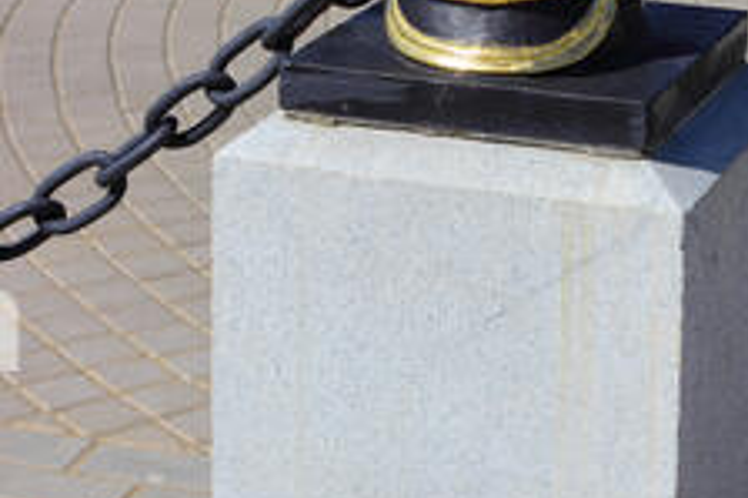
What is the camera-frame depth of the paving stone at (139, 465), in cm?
415.6
